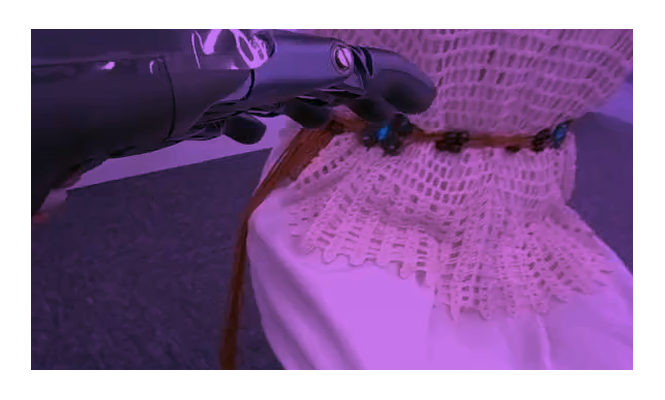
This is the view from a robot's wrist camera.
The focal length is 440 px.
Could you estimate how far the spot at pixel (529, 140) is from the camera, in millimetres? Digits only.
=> 378
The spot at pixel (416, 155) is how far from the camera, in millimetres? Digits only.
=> 372
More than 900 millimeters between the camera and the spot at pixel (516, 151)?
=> no
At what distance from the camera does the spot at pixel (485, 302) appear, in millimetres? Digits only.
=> 337
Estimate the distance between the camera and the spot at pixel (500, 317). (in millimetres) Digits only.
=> 333
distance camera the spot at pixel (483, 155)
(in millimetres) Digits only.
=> 372
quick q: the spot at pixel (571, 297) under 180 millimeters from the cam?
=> no
